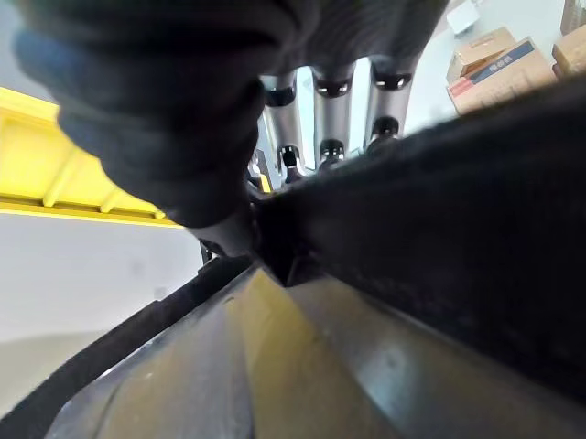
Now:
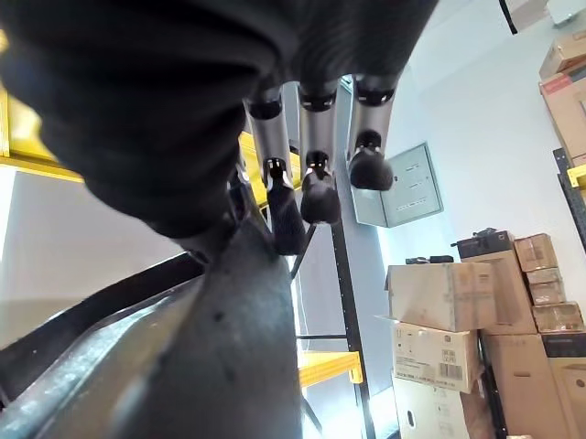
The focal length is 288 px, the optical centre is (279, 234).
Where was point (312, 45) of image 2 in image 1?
on the gripper
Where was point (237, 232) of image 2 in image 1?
on the gripper
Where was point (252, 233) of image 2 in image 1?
on the gripper
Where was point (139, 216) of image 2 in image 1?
on the gripper
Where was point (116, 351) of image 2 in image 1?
on the gripper
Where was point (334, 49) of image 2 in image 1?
on the gripper
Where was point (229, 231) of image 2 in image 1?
on the gripper
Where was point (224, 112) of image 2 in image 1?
on the gripper
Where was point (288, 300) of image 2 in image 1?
moved
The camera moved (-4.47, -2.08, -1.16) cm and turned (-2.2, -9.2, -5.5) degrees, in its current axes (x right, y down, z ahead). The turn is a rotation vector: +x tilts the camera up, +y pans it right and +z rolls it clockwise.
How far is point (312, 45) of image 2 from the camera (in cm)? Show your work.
In image 1: it moves with the camera, so can't triangulate
Estimated depth ≈ 7.0 cm
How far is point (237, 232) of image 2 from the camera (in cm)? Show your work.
In image 1: it moves with the camera, so can't triangulate
Estimated depth ≈ 9.2 cm
